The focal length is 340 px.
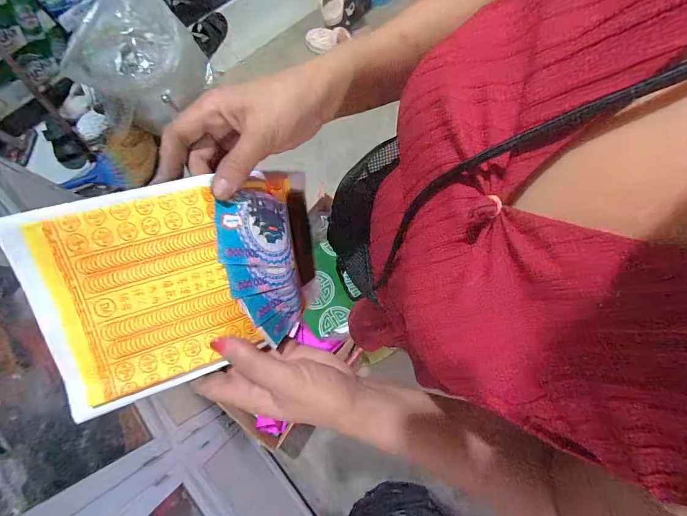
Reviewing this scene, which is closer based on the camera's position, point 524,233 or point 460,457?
point 524,233

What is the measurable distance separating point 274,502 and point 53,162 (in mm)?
1657

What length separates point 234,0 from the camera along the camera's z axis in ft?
5.17

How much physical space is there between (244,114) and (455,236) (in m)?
0.18

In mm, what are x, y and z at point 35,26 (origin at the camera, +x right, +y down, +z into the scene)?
(-1092, -818, 1215)

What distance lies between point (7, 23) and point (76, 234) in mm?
1553

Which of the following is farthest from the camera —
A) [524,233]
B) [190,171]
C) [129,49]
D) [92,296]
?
[129,49]

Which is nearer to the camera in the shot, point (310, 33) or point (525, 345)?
point (525, 345)

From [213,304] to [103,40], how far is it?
1.43 metres

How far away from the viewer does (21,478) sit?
1.534 feet

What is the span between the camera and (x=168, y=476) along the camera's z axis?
0.67 meters

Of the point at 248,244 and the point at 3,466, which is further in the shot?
the point at 3,466

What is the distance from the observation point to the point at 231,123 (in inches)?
10.24

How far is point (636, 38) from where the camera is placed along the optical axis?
0.410ft

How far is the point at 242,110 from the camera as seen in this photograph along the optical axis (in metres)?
0.25

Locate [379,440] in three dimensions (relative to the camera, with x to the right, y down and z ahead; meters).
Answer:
(0.027, 0.138, 0.258)

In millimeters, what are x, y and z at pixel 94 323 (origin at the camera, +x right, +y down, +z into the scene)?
(-167, 44, 230)

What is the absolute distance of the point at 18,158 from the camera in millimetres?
1426

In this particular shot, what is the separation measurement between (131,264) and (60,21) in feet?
5.22

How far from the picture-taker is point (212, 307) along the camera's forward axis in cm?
25.3

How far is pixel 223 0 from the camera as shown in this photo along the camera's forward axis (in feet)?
5.23

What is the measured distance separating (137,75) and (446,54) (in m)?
1.33

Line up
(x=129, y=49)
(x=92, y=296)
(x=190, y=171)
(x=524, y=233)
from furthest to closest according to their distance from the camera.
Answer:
(x=129, y=49)
(x=190, y=171)
(x=92, y=296)
(x=524, y=233)
